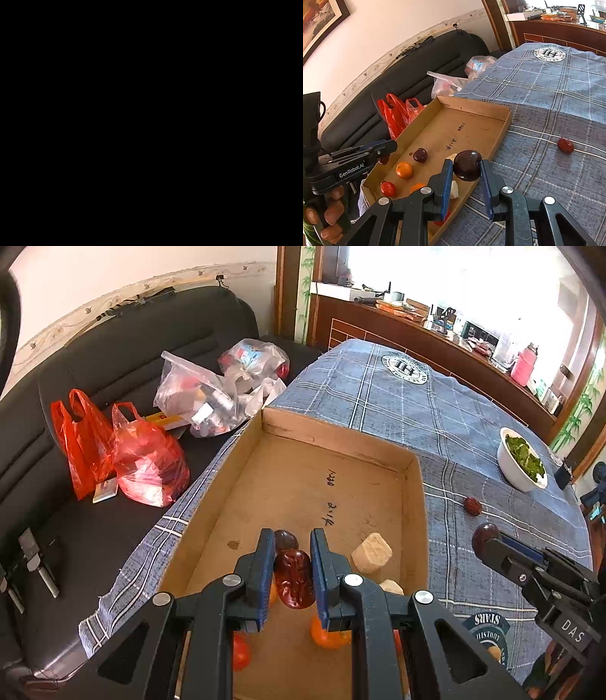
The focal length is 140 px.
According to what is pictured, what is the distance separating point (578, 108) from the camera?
20.9 centimetres

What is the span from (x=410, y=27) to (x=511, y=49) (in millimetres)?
1018

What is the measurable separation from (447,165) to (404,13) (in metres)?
1.43

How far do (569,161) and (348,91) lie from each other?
154.0 cm

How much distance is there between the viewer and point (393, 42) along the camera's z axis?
105.1 cm

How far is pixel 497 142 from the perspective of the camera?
21.4 cm

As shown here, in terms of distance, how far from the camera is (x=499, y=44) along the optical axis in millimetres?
1191

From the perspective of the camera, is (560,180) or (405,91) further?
(405,91)

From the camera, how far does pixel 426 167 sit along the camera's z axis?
0.27 meters

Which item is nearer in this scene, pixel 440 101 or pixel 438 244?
pixel 438 244

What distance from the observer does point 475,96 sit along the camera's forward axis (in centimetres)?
36.8

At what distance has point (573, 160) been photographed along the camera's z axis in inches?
6.20

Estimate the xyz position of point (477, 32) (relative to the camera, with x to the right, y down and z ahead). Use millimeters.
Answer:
(223, -948, 1247)

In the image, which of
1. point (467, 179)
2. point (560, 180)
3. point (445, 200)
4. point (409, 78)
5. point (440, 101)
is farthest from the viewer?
point (409, 78)

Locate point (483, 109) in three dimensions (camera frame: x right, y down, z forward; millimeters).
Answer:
(61, -29, 293)

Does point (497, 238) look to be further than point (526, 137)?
No

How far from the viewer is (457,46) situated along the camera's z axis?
1.06m

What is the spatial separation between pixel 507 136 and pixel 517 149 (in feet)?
0.12

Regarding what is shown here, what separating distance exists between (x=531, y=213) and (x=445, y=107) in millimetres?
337

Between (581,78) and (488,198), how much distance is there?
40.5cm

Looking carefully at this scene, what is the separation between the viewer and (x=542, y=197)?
147mm

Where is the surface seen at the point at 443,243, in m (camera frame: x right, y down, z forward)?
(-0.020, 0.179, 0.154)

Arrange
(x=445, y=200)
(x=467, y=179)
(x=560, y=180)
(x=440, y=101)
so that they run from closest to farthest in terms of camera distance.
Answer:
(x=445, y=200), (x=467, y=179), (x=560, y=180), (x=440, y=101)
